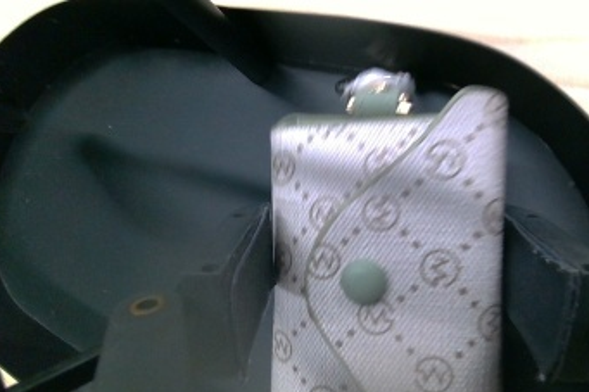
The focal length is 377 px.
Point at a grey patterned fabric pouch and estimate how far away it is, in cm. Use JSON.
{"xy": [387, 259], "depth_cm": 7.7}
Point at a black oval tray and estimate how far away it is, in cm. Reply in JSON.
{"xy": [85, 199], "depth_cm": 18.2}
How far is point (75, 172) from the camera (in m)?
0.189
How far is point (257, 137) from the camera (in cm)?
15.6
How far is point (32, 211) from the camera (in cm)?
19.3
